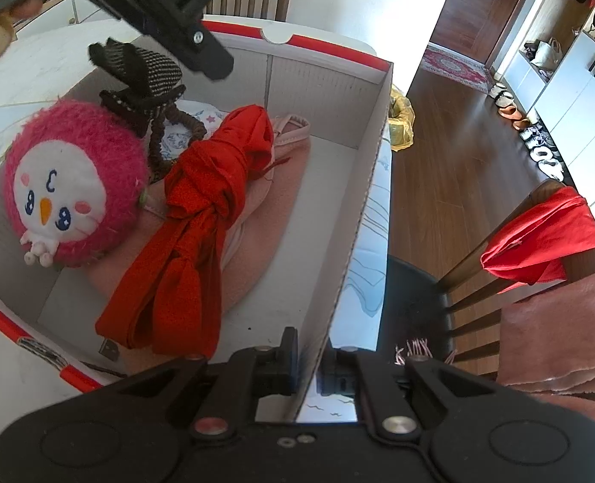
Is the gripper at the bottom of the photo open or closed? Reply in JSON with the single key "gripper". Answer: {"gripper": "open"}
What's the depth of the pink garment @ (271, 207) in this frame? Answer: 25.1 cm
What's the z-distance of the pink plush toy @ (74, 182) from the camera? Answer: 12.5 cm
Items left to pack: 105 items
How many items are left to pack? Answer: There are 105 items left to pack.
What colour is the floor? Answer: The floor is dark brown.
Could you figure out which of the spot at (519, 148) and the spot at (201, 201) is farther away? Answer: the spot at (519, 148)
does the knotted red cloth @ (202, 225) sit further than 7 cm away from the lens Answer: yes
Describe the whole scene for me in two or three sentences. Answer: An open box with red trim sits on a table, holding a fuzzy plush toy, a knotted red cloth and some pink fabric. Black gripper parts show at the bottom and top of the view. To the right are a wooden chair with cloths hung over it, a dark wood floor, and a row of shoes beside white cabinets.
